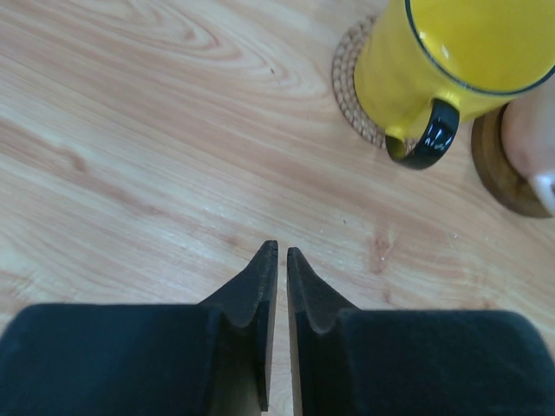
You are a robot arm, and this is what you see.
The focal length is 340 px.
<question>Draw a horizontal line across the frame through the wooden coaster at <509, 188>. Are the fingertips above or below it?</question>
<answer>In the frame, the fingertips are below the wooden coaster at <509, 188>.</answer>
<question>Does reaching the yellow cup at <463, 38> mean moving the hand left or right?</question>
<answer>right</answer>
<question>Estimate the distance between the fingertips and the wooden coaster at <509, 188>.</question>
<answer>Around 7.7 in, I'd say.</answer>
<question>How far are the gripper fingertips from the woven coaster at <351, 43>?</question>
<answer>It measures 7.1 in.</answer>
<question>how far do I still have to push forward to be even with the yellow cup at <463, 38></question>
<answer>6.0 in more.</answer>
